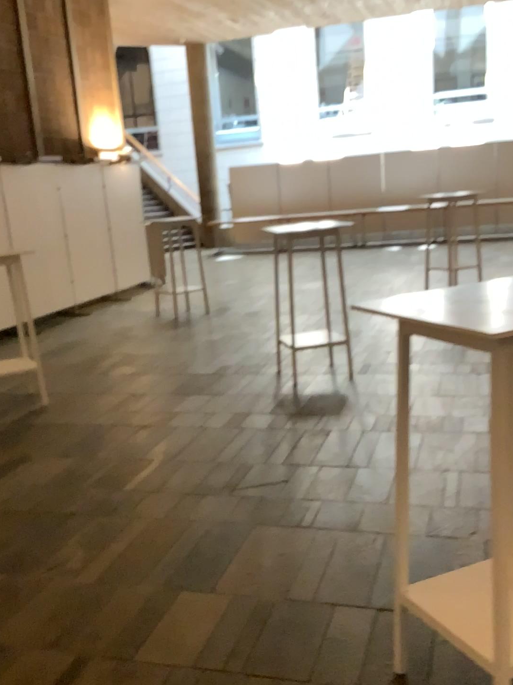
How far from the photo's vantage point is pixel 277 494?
385cm

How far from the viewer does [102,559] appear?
3.31m

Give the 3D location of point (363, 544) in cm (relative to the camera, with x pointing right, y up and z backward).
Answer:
(45, -86, -328)

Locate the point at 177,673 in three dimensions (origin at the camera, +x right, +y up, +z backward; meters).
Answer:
(-0.26, -1.07, -2.47)

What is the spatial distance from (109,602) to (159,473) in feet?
4.31

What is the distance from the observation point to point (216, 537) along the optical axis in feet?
11.2

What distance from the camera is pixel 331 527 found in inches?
137

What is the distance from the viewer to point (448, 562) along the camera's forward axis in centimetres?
305

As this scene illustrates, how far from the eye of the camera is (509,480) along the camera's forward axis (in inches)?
88.5

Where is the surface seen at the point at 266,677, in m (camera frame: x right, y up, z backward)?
(0.03, -1.06, -2.43)

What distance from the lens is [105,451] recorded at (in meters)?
4.62

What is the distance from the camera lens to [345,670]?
2441 millimetres

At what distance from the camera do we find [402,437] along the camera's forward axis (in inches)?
110
